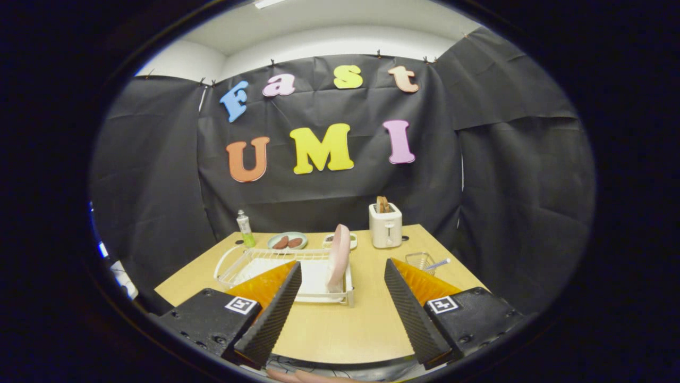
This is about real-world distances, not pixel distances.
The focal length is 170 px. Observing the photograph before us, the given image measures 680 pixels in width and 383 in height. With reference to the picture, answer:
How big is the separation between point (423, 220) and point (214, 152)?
1422 millimetres

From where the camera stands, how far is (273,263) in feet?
1.80

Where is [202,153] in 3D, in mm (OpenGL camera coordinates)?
(-978, 333, -823)

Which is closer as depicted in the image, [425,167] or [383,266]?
[383,266]

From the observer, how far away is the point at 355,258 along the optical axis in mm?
588

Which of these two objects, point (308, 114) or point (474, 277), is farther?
point (308, 114)

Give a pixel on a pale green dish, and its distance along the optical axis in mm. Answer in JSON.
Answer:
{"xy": [287, 241], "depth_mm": 731}

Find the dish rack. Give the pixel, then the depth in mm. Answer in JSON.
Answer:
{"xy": [312, 281], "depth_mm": 453}

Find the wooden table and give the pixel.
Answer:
(340, 324)

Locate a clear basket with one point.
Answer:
(419, 260)

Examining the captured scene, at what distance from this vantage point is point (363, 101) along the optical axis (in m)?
0.84

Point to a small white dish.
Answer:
(354, 242)

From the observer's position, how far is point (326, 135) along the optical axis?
0.87 meters

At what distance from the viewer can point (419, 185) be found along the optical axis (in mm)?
919

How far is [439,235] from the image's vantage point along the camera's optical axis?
970 mm

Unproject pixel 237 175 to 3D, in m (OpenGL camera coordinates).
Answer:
(-0.648, 0.142, -0.877)

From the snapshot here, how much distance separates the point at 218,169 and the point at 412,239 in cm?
118.9

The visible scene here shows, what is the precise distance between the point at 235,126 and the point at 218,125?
6.51 inches

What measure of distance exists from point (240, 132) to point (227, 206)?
53.6 centimetres

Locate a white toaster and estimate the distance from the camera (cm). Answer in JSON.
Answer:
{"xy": [385, 225], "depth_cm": 62.2}

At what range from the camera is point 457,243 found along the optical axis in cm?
94.7

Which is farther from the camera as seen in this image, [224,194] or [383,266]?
[224,194]

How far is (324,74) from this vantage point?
787 mm
